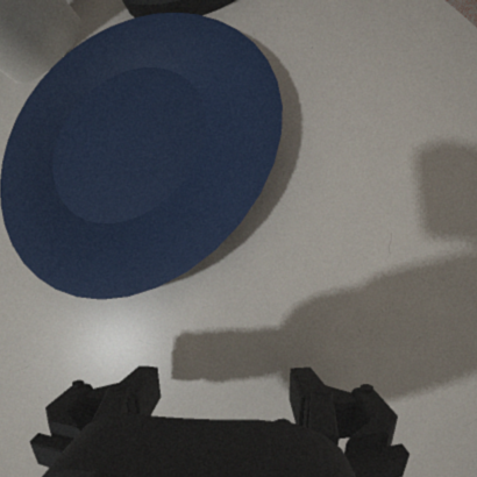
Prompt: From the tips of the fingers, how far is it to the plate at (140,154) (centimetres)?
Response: 11.0 centimeters.

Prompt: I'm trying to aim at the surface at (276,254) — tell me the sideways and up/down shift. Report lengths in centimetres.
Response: Right: 2.2 centimeters and up: 5.2 centimeters.

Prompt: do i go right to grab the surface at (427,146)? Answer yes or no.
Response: Yes.

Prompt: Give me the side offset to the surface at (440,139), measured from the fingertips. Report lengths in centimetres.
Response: Right: 10.7 centimeters.

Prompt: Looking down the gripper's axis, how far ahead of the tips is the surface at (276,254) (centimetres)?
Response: 1.6 centimeters.

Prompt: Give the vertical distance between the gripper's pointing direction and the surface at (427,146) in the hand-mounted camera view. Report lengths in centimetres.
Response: Up: 10.7 centimeters.

